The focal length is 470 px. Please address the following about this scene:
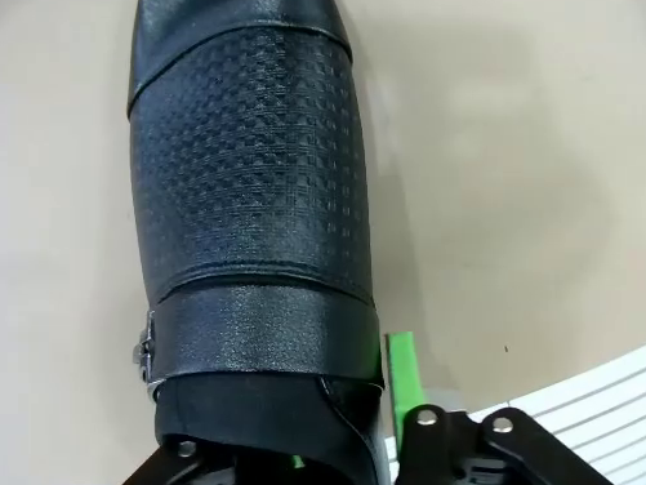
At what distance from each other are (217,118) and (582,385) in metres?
0.373

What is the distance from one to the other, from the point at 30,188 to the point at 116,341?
0.088 m

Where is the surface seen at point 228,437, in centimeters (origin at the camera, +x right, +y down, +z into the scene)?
(-2.1, 4.4, 9.8)

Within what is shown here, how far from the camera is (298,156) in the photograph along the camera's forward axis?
12.5 centimetres

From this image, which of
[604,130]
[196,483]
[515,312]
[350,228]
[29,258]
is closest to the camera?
[196,483]

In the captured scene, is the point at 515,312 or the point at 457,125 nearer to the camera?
the point at 457,125

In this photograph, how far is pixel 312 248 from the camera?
4.63 inches

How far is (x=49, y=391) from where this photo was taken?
0.791 ft

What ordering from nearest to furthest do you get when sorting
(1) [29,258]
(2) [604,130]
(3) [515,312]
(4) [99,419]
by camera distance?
(2) [604,130] → (3) [515,312] → (1) [29,258] → (4) [99,419]

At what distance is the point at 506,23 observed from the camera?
0.155m

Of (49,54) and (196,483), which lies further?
(49,54)

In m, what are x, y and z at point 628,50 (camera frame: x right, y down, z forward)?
(0.123, -0.078, 0.150)

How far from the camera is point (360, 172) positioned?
0.137 metres

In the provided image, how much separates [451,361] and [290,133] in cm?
13.1

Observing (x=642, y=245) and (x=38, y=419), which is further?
(x=38, y=419)

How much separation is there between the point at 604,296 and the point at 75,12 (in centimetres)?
26.9

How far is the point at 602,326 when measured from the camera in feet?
0.615

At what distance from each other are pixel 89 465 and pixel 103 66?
0.243 meters

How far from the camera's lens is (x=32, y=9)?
172 mm

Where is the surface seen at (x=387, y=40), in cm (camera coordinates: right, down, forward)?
(2.4, -7.5, 16.3)

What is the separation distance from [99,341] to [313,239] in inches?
6.41

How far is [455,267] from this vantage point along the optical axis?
187 mm

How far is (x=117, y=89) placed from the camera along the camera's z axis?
0.180m
